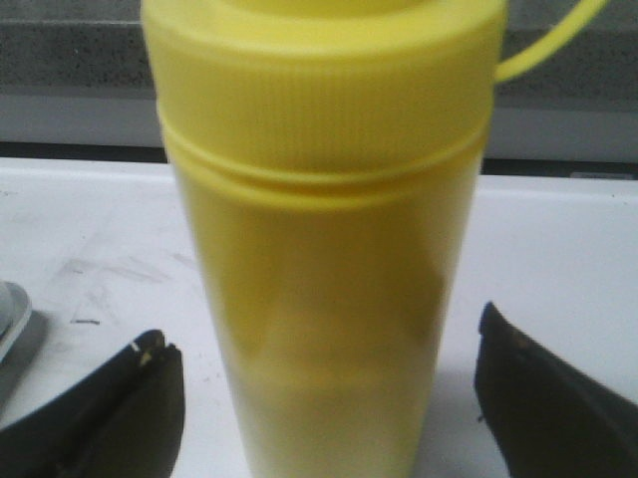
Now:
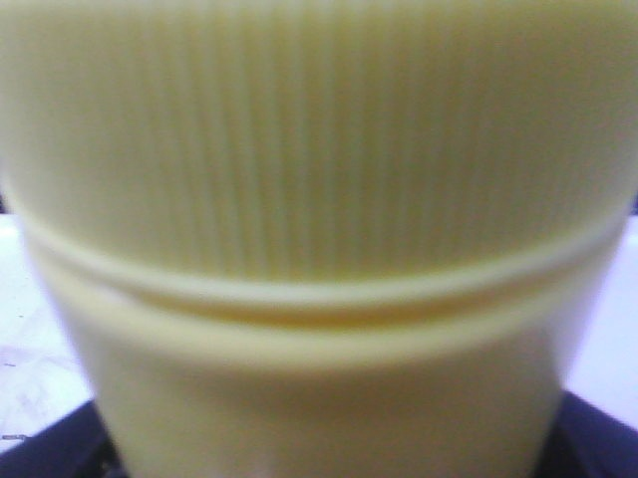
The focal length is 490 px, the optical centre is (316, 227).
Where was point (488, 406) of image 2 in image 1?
on the gripper
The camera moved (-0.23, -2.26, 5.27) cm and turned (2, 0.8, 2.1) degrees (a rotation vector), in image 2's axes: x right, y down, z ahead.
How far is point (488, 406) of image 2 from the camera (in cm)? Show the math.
Same point in image 1: it moves with the camera, so can't triangulate
Depth ≈ 5.3 cm
